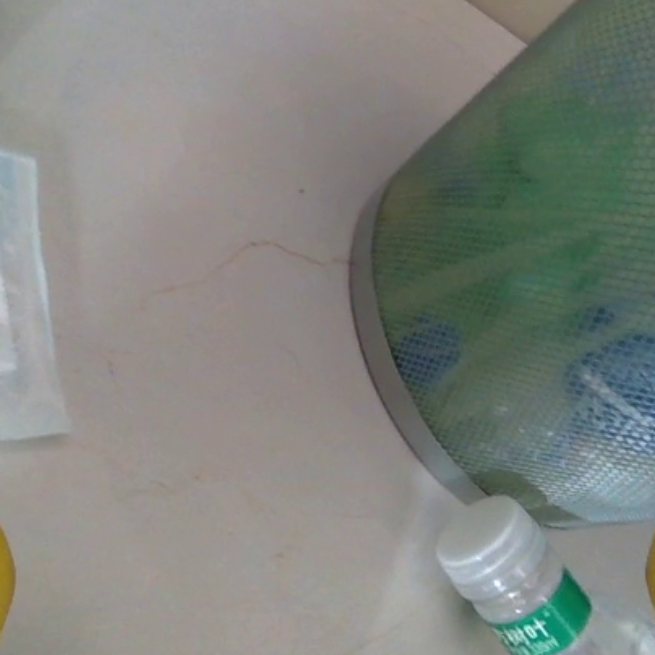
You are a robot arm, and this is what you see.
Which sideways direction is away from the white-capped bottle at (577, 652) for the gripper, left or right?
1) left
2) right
1)
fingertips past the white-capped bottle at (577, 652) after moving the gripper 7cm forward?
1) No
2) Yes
1)
